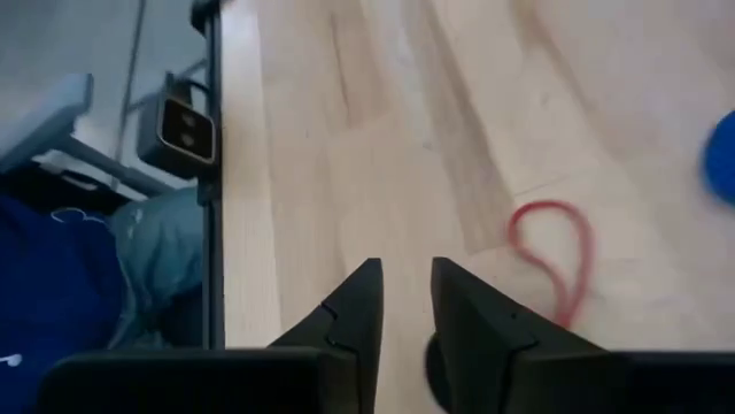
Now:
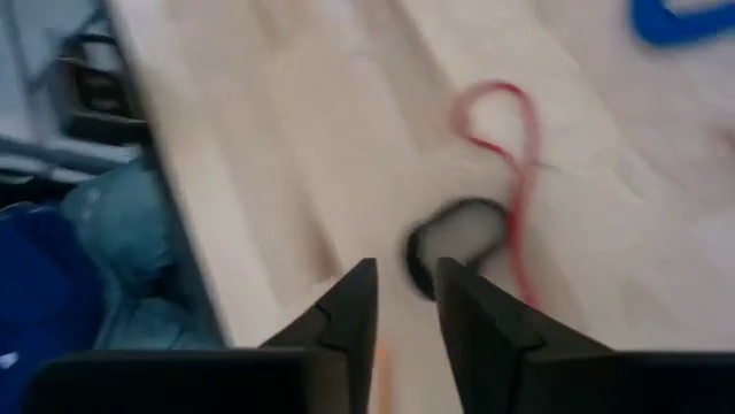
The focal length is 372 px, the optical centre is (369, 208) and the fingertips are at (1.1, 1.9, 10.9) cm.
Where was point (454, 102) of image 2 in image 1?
[510, 215]
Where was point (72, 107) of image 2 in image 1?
[157, 136]
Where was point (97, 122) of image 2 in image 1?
[172, 153]
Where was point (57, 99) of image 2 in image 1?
[146, 126]
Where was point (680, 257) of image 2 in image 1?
out of view
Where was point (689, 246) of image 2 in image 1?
out of view
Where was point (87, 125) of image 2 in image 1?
[163, 154]
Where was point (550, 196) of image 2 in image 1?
[591, 321]
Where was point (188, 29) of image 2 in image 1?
[279, 92]
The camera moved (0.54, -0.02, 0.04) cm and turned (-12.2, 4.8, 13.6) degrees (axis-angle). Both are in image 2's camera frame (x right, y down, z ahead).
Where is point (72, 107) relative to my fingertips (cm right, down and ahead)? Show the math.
In image 1: (157, 136)
Lens distortion: small
Corrected for the turn = (157, 136) rotated by (12.2, -4.8, -13.6) degrees = (78, 107)
Disparity in x = 78 − 72 = 6 px, too small to triangulate
Depth by eye ≈ 21.8 cm
Right of the camera ≈ -17.6 cm
Down from the camera ≈ -6.0 cm
From the fingertips = (right, down, depth) − fingertips = (-17.6, -6.0, 21.8) − (1.1, 1.9, 10.9) = (-18.7, -7.9, 10.9) cm
If I closed now, would that point be between the fingertips? no
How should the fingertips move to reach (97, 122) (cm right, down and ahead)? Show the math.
In image 1: (172, 153)
Lens distortion: small
Corrected for the turn = (172, 153) rotated by (12.2, -4.8, -13.6) degrees = (102, 122)
Disparity in x = 102 − 97 = 5 px, too small to triangulate
Depth by eye ≈ 22.9 cm
Right of the camera ≈ -17.0 cm
Down from the camera ≈ -5.4 cm
From the fingertips = (right, down, depth) − fingertips = (-17.0, -5.4, 22.9) − (1.1, 1.9, 10.9) = (-18.1, -7.3, 12.0) cm
If I closed now, would that point be between the fingertips? no
